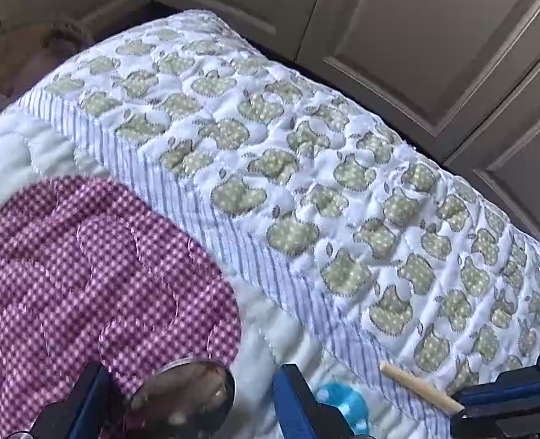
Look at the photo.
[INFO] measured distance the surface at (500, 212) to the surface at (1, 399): 26 cm
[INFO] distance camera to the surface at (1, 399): 9 cm
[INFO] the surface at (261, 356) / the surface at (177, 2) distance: 105 cm
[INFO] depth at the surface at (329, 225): 15 cm
